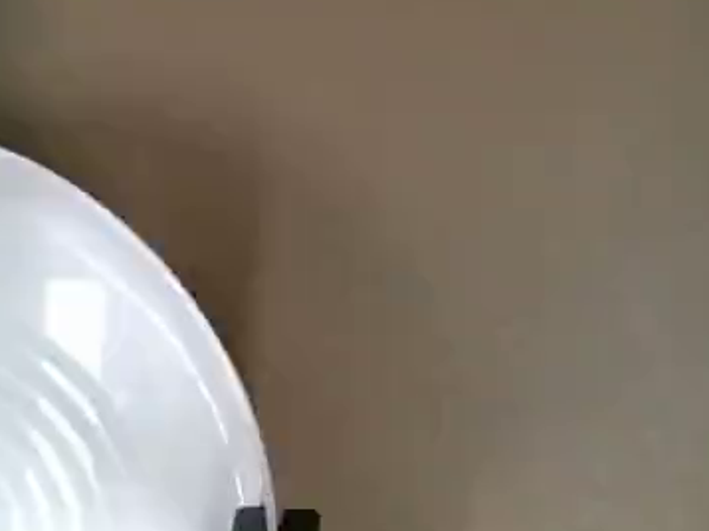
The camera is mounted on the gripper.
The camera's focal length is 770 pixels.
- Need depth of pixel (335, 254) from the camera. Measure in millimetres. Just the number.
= 194
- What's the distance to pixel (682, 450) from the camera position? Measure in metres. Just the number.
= 0.21
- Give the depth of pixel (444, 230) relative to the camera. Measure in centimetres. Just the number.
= 19
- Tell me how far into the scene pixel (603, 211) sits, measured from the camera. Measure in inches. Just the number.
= 8
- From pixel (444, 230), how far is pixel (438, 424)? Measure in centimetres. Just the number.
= 5
